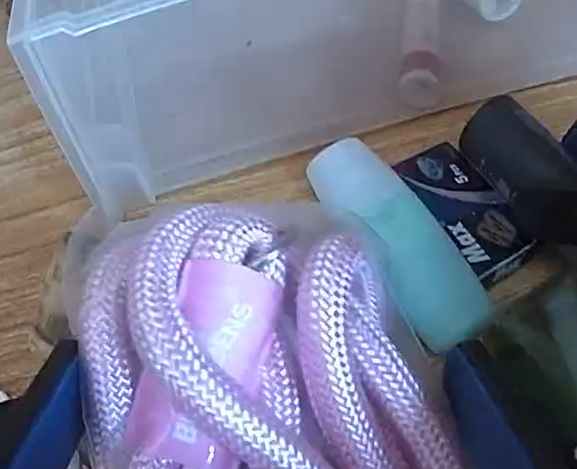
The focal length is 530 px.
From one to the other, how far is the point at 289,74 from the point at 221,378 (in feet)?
0.290

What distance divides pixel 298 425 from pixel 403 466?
0.94 inches

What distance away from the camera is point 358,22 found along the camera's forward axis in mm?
136

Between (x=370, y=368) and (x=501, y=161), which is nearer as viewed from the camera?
(x=370, y=368)

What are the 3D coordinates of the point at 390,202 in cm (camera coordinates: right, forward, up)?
(2.9, 15.0, 0.9)

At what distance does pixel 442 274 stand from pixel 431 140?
6.1 centimetres

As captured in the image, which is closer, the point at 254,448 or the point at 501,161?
the point at 254,448

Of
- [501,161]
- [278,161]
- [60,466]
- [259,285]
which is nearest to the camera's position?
[60,466]

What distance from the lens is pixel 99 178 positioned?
14.8 cm

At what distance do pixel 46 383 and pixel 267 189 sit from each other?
0.325 feet

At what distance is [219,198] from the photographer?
17.0 centimetres

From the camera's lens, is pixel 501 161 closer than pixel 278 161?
Yes

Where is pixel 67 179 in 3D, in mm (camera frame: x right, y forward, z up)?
(-81, 180, 20)

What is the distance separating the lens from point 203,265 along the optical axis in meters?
0.110

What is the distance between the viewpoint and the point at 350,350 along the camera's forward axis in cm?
10.7

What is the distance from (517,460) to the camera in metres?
0.077

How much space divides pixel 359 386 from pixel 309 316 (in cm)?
1.8

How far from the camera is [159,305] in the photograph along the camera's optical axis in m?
0.103

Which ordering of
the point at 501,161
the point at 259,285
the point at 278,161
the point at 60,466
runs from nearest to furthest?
the point at 60,466 → the point at 259,285 → the point at 501,161 → the point at 278,161

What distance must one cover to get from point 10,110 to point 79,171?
0.098 metres

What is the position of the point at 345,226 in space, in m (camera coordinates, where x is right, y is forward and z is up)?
(0.015, 0.136, 0.002)

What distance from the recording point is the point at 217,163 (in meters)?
0.167

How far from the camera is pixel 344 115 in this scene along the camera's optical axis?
0.170 meters
